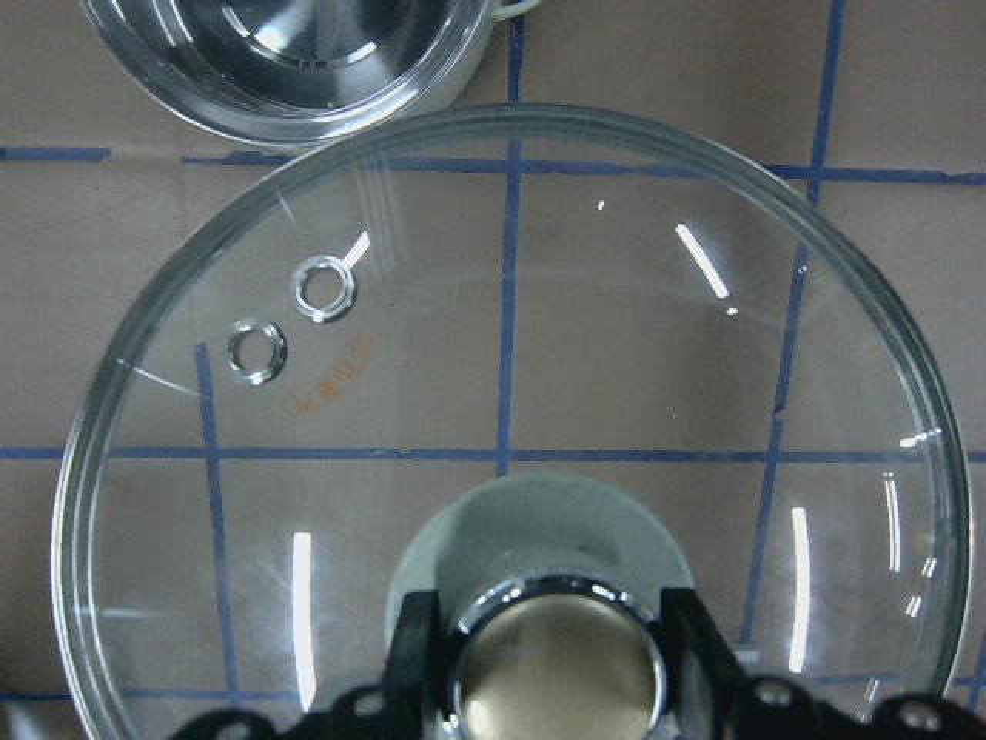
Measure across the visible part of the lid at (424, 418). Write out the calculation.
True span ~ 23.8 cm
Endpoints: (73, 430), (946, 401)
Span in pixels = sqrt((946 - 73)**2 + (430 - 401)**2) = 873 px
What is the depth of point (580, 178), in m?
0.526
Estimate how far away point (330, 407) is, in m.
0.554
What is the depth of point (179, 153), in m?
0.534
